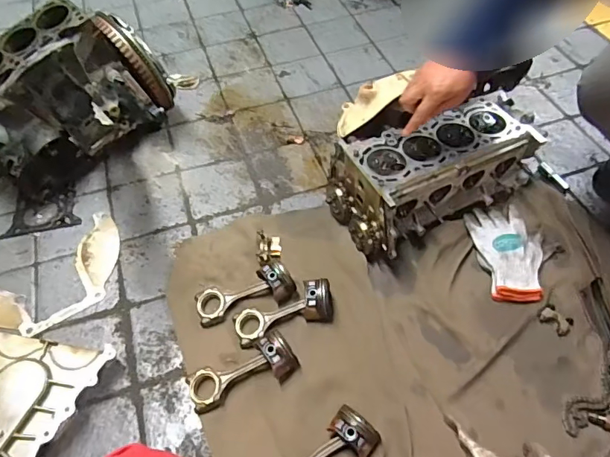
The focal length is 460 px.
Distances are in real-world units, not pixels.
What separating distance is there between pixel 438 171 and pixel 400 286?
0.215 meters

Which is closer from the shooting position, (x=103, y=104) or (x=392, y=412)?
(x=392, y=412)

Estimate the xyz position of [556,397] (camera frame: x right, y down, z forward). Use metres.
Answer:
(0.395, 0.266, 0.722)

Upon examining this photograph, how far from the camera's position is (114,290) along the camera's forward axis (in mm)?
838

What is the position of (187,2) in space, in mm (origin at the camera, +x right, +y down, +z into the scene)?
(-336, -646, 1315)

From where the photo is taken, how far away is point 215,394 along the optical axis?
0.711m

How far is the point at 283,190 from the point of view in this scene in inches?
38.13

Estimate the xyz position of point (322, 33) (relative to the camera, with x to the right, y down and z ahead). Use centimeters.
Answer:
(4.8, -52.1, 123.3)

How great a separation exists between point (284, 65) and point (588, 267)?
2.693 feet

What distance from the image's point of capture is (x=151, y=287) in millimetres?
843

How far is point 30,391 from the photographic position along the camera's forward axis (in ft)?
2.291

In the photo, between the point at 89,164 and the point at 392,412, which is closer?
the point at 392,412

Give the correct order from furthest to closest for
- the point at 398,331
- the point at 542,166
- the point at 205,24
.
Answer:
1. the point at 205,24
2. the point at 542,166
3. the point at 398,331

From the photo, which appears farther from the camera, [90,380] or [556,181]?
[556,181]

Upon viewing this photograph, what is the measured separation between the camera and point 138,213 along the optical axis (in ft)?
3.064

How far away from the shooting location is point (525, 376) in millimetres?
743

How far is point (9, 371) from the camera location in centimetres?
71.3

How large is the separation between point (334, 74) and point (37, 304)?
0.826 meters

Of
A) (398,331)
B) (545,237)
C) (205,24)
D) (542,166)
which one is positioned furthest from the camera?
(205,24)

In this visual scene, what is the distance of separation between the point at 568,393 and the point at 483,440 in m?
0.169

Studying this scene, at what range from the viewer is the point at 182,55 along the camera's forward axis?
1203 millimetres

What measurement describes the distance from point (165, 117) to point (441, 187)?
64.4cm

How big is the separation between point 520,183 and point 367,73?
476mm
